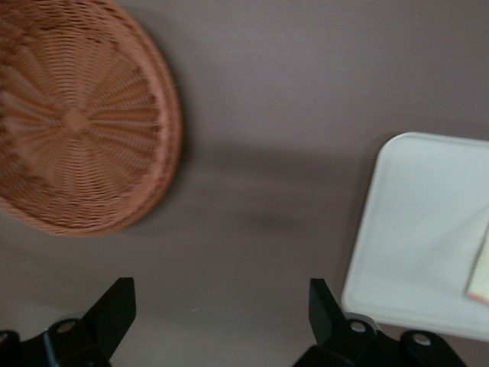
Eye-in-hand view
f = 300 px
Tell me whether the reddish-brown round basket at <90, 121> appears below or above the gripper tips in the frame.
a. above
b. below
a
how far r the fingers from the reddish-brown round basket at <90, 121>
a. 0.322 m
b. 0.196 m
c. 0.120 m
a
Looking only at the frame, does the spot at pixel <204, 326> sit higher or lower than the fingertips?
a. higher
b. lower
b
